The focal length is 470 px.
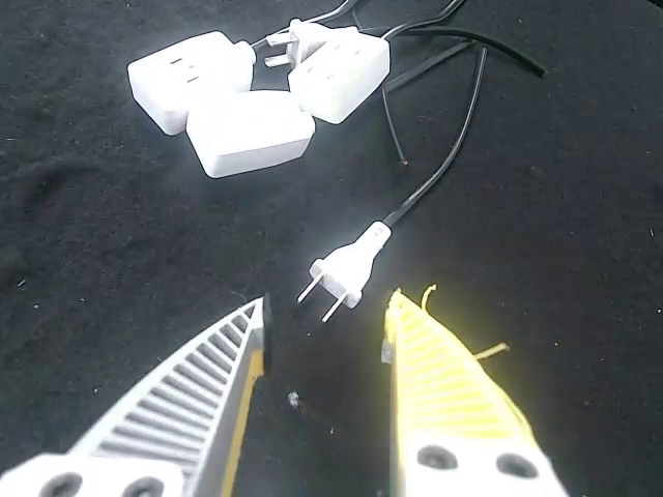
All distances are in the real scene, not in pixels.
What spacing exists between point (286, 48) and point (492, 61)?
13.0 centimetres

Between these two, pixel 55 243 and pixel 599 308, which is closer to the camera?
pixel 55 243

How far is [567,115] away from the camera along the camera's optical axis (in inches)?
10.94

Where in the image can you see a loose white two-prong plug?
(342,273)

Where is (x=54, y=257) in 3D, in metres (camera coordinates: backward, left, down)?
(-0.185, 0.103, 0.006)

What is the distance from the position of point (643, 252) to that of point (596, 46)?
153 millimetres

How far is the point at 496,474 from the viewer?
0.071m

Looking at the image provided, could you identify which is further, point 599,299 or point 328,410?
point 599,299

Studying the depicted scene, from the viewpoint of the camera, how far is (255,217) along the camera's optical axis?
0.208 meters

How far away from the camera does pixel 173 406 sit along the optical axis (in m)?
0.088

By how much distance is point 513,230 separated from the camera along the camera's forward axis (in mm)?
233

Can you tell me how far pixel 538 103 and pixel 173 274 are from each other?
227 mm

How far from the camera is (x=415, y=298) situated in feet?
0.677

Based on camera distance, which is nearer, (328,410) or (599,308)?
(328,410)

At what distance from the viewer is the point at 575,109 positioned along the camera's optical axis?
28.2 cm

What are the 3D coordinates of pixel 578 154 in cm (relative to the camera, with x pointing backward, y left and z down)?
(-26.5, -14.5, -4.9)

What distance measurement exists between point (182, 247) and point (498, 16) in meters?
0.254

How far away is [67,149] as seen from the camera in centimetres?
20.5
